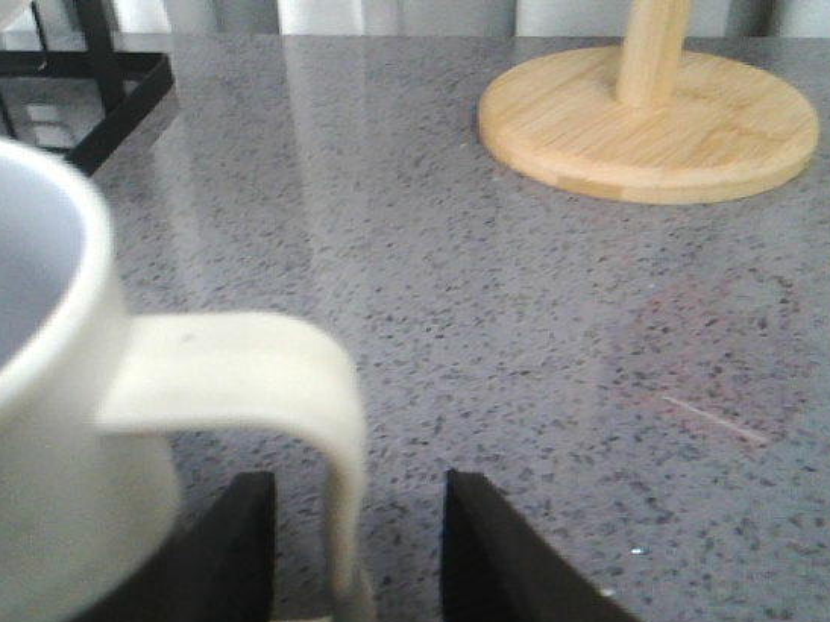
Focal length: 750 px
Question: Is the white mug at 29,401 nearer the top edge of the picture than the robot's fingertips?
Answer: yes

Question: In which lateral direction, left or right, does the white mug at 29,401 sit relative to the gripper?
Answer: left

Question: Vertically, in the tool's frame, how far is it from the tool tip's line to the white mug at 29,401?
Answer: up: 4.2 centimetres

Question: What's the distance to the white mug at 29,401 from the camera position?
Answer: roughly 6.9 centimetres

